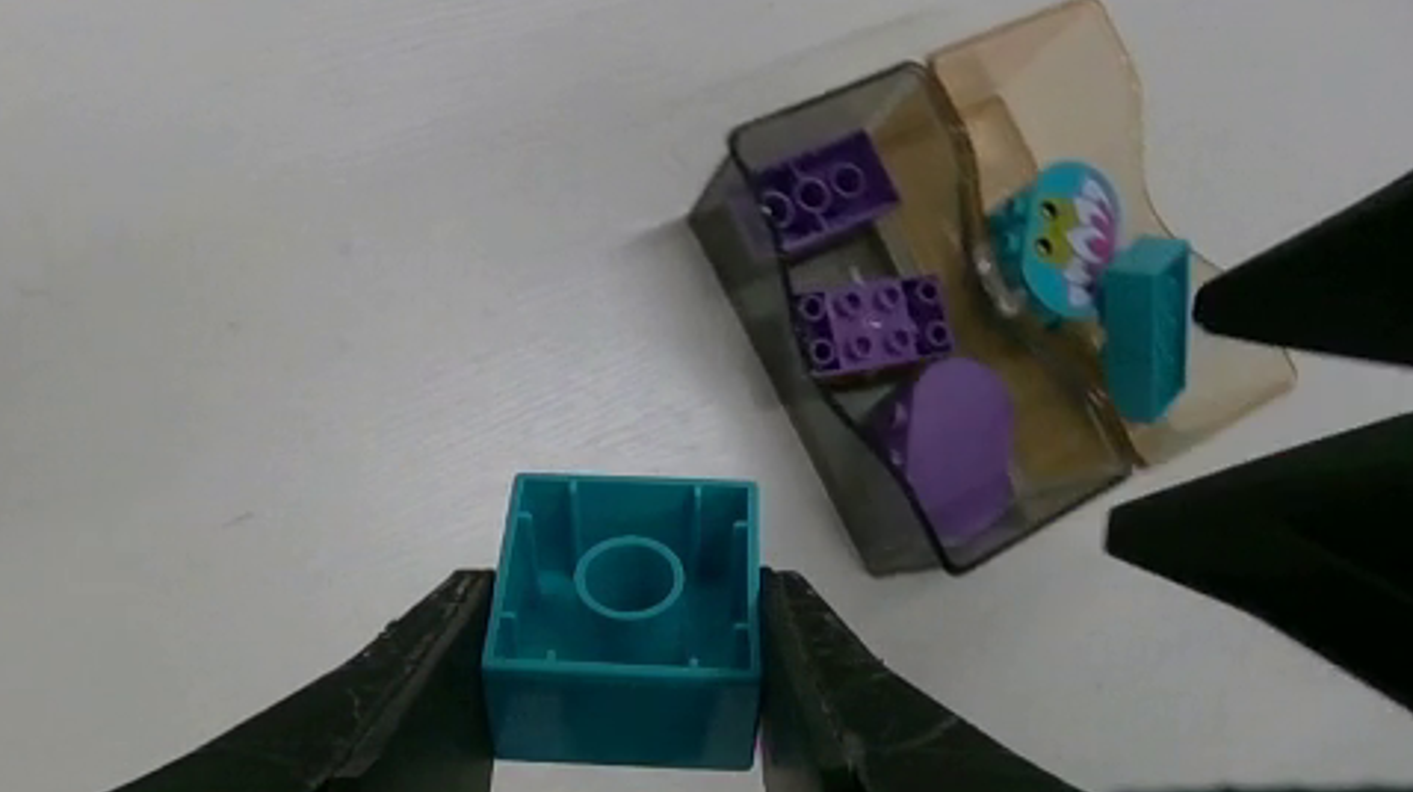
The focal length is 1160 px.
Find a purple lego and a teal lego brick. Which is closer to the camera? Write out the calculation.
Purple lego: at (873, 326), depth ≈ 41.5 cm
Teal lego brick: at (622, 660), depth ≈ 13.7 cm
Comparison: 13.7 < 41.5
Closer to the camera: teal lego brick
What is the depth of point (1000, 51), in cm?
41.8
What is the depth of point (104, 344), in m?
0.366
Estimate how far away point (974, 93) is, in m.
0.452
